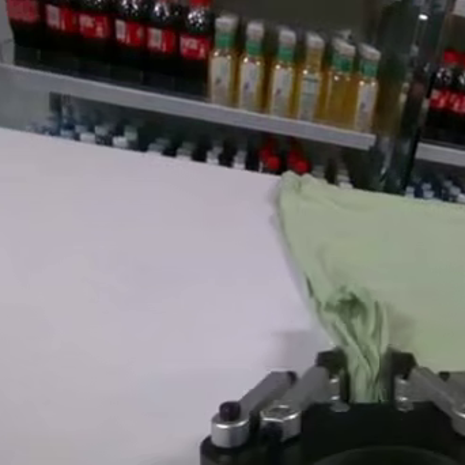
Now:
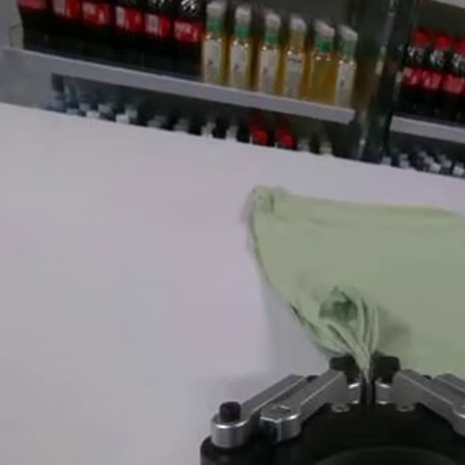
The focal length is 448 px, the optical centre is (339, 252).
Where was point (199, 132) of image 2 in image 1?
[204, 158]
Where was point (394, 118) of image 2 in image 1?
[420, 145]
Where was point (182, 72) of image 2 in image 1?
[187, 92]
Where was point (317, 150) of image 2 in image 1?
[333, 179]
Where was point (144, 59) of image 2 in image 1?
[146, 77]
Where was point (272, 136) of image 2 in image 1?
[284, 163]
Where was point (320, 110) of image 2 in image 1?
[337, 135]
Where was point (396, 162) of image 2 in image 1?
[419, 193]
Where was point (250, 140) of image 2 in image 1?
[260, 167]
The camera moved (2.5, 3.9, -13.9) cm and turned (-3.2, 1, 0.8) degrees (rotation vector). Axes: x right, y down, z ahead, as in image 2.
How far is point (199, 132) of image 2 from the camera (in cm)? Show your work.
Match in image 1: (204, 158)
Lens distortion: small
With the camera's turn undone = (204, 158) rotated by (3.2, -1, -0.8) degrees = (192, 133)
Shift in x = 192 − 199 = -7 px, too small to triangulate
Depth by eye ≈ 132.4 cm
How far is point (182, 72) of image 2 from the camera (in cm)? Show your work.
Match in image 1: (187, 92)
Lens distortion: small
With the camera's turn undone = (187, 92) rotated by (3.2, -1, -0.8) degrees = (172, 64)
Shift in x = 172 − 182 = -10 px
Pixels from centre = 172 − 339 = -167 px
Depth = (focal length × move right − pixels from centre × move ahead) ÷ shift = (448 × 2.5 − (-167) × (-13.9)) ÷ (-10) = (1120 − 2321.3) ÷ (-10) = -1201.3 ÷ (-10) = 120.1 cm
